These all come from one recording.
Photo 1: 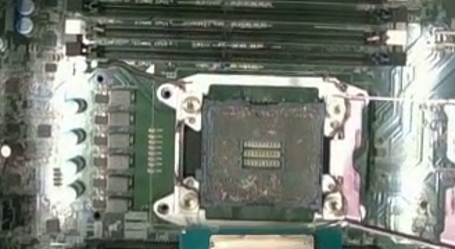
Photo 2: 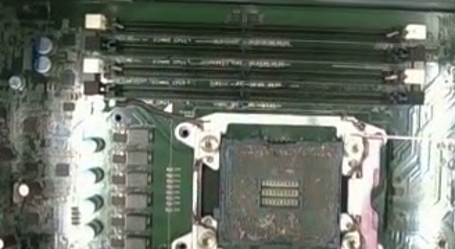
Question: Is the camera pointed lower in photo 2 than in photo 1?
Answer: No.

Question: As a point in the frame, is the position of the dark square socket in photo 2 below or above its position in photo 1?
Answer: Below.

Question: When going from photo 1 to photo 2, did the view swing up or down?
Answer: Up.

